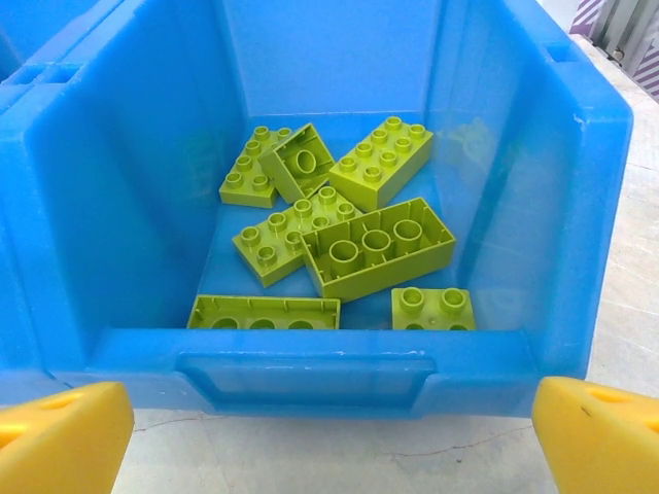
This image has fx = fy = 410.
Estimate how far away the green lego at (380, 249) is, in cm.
18.6
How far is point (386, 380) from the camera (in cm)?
11.4
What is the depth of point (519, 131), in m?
0.126
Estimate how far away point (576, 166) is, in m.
0.095
